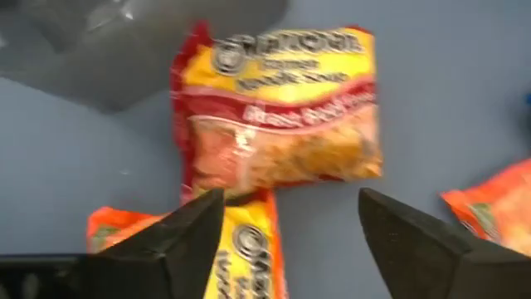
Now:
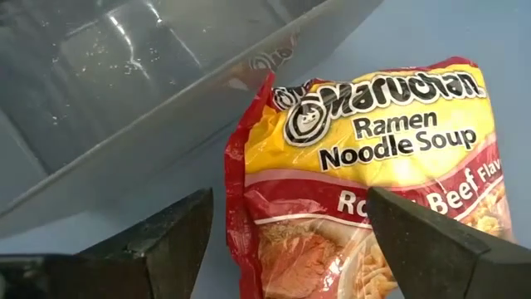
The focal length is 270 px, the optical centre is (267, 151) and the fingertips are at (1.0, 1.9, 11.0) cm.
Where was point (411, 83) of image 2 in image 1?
[307, 39]
